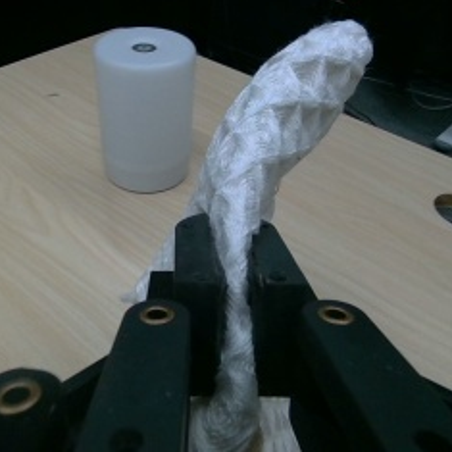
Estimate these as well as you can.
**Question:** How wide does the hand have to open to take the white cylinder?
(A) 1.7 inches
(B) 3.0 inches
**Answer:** B

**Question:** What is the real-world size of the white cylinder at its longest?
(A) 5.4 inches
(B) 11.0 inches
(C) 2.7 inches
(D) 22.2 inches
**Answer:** A

